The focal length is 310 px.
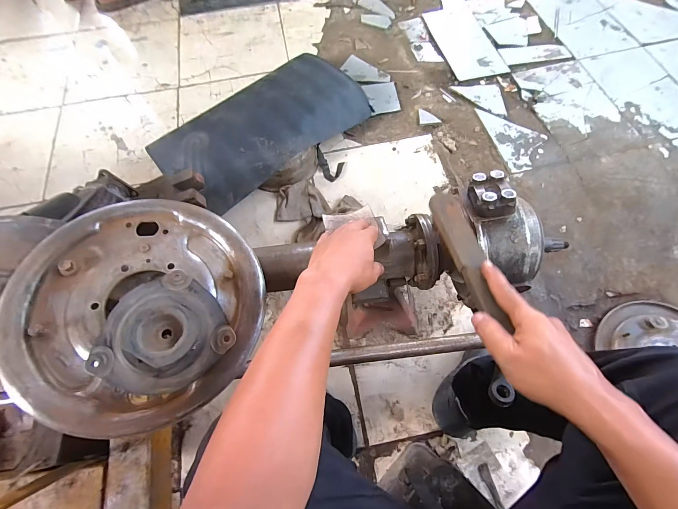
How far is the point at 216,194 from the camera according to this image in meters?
0.779

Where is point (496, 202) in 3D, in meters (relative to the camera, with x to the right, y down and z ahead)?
(0.213, -0.070, 0.417)

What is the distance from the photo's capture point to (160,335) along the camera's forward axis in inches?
14.43

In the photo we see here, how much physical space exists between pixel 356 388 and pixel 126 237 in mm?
548

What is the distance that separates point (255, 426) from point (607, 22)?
1.626m

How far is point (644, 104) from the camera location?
37.86 inches

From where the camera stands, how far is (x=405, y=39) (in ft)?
3.639

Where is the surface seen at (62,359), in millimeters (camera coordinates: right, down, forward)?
(-328, 125, 366)

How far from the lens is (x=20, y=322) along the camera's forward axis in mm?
357

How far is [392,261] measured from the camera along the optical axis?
1.581ft

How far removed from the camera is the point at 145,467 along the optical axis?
514 mm

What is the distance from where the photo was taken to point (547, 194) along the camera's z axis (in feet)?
2.823

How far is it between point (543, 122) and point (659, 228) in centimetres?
42.6

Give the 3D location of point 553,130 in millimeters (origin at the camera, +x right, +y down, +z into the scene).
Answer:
(657, -379, 945)

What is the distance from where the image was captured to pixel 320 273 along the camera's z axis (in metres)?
0.323

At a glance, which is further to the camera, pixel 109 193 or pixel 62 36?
pixel 62 36

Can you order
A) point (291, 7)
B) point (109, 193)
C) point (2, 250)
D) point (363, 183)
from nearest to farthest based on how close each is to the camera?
point (2, 250)
point (109, 193)
point (363, 183)
point (291, 7)

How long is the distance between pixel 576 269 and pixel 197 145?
101.9cm

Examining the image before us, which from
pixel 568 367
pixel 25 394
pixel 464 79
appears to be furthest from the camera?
pixel 464 79

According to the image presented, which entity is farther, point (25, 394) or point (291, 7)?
point (291, 7)

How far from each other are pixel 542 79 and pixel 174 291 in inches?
49.14

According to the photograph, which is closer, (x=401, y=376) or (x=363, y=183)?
(x=401, y=376)

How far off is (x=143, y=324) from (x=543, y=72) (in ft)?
4.332
